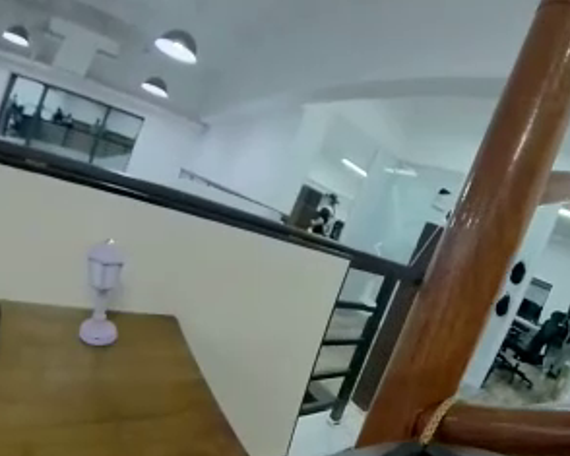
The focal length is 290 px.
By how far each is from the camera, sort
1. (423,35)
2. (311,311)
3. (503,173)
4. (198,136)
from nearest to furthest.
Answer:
(503,173) < (311,311) < (423,35) < (198,136)

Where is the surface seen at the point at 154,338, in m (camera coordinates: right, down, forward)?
(-0.301, 0.224, 0.652)

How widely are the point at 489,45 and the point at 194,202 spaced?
1778 millimetres

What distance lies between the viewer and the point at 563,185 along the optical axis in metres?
0.106

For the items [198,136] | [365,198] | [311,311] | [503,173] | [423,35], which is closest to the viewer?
[503,173]

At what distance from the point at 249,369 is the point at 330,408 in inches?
30.17

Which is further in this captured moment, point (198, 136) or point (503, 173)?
point (198, 136)

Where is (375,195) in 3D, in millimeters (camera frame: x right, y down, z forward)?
(1264, -513, 4202)

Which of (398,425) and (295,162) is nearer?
(398,425)

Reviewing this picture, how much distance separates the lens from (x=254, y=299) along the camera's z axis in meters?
0.884

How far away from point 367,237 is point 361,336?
3122mm

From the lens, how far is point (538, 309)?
3973mm

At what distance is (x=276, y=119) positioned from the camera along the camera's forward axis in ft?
13.242

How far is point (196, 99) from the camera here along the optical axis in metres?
6.003

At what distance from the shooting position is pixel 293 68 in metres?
3.432

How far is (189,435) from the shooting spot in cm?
40.1

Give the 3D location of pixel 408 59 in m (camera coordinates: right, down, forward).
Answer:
(0.751, -1.239, 1.899)

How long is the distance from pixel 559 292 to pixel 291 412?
18.920 feet

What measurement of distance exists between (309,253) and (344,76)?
82.65 inches

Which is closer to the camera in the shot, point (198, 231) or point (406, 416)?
point (406, 416)

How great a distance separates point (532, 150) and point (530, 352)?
4346 millimetres

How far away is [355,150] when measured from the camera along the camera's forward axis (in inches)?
196.29

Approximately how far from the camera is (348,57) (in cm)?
255.2
